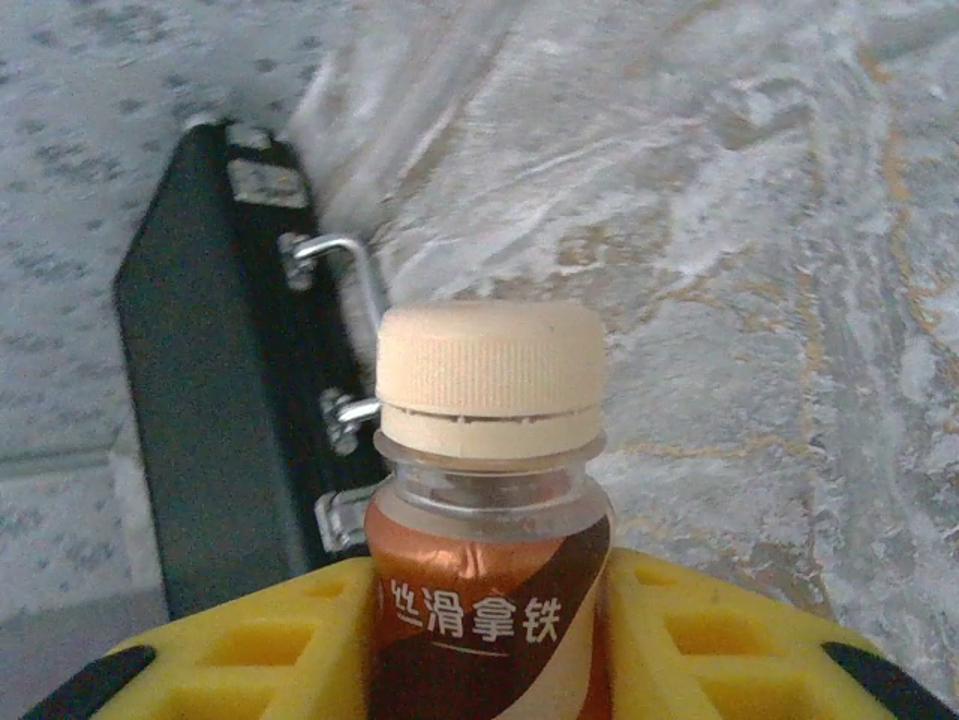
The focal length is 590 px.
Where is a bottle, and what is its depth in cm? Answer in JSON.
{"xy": [490, 521], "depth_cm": 7.6}
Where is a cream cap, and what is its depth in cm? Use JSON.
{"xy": [484, 378], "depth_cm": 7.2}
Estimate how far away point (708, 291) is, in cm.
19.4
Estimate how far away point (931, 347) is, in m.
0.153
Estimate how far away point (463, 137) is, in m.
0.271
